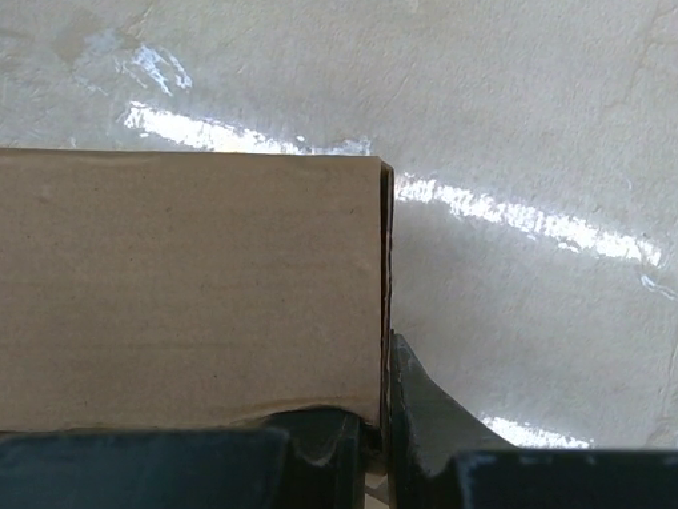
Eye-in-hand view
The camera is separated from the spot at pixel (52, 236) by 11 cm.
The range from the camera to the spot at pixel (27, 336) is 10 cm.
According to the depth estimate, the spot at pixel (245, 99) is 20 cm from the camera.
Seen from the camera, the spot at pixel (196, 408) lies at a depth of 9 cm.
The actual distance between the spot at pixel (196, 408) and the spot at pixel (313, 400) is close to 2 cm.
